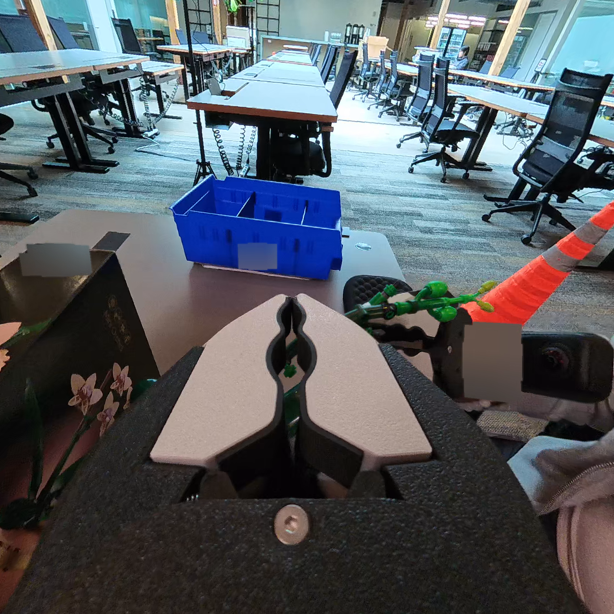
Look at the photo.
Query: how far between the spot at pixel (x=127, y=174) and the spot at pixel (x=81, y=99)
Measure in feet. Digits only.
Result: 3.1
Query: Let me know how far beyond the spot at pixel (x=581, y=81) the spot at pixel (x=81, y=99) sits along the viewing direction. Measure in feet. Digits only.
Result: 2.3
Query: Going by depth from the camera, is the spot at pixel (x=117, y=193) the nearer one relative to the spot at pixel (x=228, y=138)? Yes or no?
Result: yes
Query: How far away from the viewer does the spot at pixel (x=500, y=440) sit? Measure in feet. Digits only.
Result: 1.3
